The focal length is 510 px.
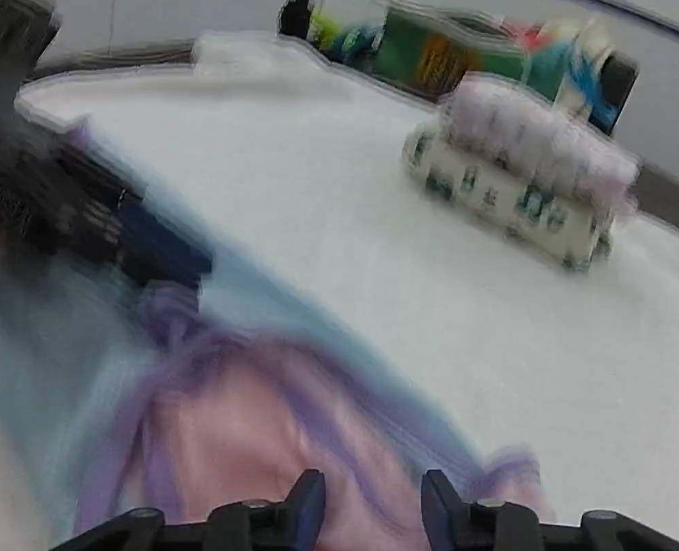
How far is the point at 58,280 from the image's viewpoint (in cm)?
23.8

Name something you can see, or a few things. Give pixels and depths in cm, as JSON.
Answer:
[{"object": "pink cloth", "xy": [240, 442], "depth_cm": 15.6}, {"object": "blue cloth", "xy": [35, 373], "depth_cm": 19.1}]

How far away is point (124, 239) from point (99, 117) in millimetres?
374

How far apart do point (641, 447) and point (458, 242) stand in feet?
0.629

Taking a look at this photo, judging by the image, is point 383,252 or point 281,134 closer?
point 383,252

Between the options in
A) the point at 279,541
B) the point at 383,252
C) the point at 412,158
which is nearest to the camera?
the point at 279,541

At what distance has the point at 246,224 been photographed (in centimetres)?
32.9

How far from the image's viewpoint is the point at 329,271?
296mm

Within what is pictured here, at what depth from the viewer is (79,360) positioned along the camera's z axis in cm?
20.0

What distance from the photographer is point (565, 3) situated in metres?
2.196

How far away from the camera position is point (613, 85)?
1.557m

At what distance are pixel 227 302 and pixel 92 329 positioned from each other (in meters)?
0.067

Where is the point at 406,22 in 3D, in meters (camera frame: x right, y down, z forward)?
(0.100, -0.421, 0.761)

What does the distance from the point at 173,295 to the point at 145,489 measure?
88 millimetres

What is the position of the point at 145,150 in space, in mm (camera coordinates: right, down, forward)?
(-169, -114, 418)

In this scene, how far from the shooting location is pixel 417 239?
351mm

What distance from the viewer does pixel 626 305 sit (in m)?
0.331

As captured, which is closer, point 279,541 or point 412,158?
point 279,541
